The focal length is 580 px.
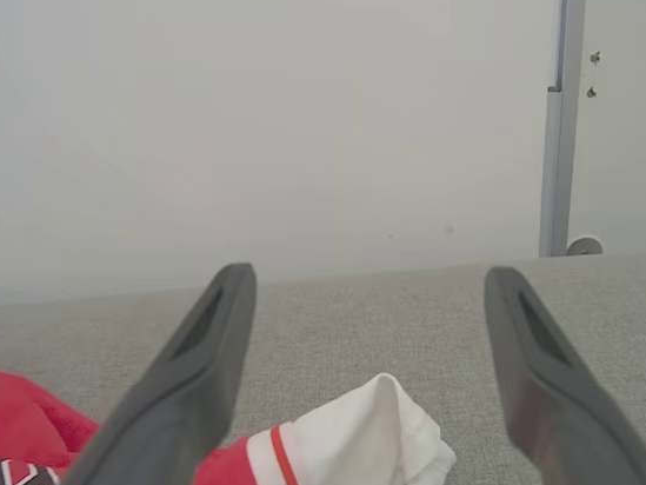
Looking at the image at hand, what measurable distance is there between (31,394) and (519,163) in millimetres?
484

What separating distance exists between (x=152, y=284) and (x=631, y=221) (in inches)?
22.19

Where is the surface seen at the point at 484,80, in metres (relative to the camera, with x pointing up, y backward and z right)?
(0.162, -0.564, 0.162)

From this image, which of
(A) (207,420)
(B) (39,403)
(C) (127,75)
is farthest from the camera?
(C) (127,75)

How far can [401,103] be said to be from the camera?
1.879 feet

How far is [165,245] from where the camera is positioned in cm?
63.5

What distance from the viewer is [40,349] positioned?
409 mm

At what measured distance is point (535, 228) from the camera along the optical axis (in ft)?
2.047

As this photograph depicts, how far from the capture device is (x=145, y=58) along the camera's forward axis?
21.94 inches

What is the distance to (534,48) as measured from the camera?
55.5 centimetres

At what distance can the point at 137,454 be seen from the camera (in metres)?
0.071

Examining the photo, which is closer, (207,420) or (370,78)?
(207,420)

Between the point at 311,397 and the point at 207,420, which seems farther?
the point at 311,397

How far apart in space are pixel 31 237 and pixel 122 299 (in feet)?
0.705

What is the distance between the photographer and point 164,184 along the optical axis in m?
0.608

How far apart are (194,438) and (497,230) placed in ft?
1.913

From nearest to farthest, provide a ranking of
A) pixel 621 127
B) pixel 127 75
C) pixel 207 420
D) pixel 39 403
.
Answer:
1. pixel 207 420
2. pixel 39 403
3. pixel 127 75
4. pixel 621 127

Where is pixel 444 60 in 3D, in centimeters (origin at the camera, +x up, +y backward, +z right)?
(17.9, -55.8, 12.0)

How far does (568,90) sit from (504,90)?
8.5cm

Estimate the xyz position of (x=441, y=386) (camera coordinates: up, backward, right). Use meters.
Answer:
(-0.081, -0.323, 0.067)

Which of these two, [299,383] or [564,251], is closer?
[299,383]

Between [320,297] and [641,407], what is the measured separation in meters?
0.227

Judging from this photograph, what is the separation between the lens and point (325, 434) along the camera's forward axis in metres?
0.213
